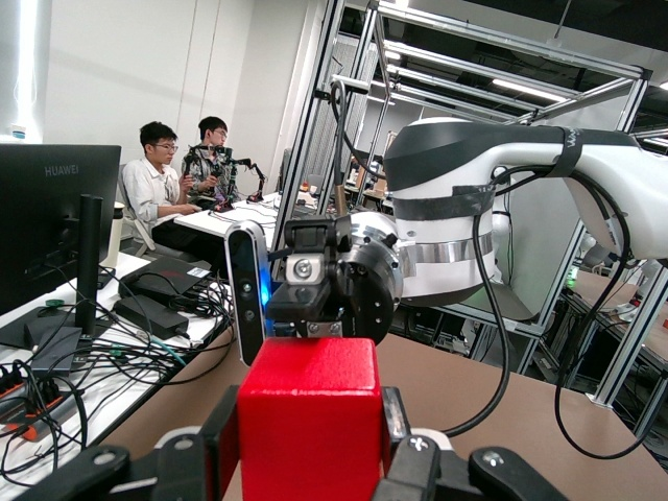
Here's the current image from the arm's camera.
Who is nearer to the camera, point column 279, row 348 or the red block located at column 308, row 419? Looks like the red block located at column 308, row 419.
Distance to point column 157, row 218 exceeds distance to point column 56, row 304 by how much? About 1.539 meters.
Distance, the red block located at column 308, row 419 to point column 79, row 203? roughly 1.006 meters
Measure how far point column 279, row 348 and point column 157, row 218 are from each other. roughly 2.650 meters
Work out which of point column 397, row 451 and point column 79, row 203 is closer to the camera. Going with point column 397, row 451.
